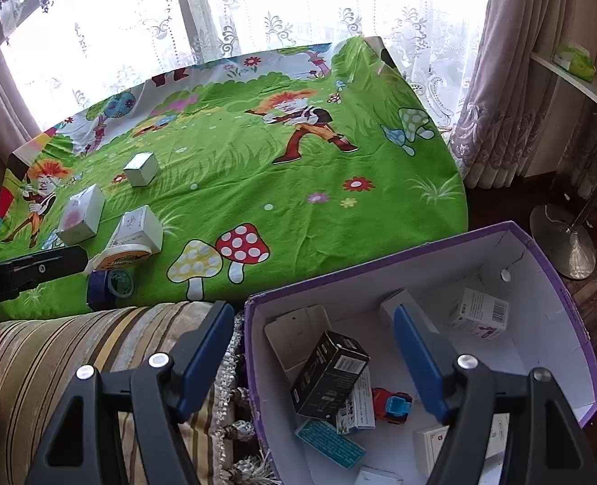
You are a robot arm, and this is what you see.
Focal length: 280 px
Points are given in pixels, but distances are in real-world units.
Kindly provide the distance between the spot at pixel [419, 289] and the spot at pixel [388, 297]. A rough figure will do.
That's roughly 4 cm.

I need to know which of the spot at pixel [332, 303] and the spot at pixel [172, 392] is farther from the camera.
The spot at pixel [332, 303] is further.

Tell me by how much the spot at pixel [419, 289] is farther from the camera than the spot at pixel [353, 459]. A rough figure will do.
Depth difference is 10 cm.

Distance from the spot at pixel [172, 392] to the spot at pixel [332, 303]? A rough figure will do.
I'd say 23 cm.

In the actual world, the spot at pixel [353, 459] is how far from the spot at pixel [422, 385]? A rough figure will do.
About 21 cm, straight-line.

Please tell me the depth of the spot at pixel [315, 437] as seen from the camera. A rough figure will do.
Roughly 23 cm from the viewpoint.

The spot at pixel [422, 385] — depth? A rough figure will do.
I'd estimate 8 cm.

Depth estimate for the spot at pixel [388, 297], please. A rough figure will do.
That's 31 cm.

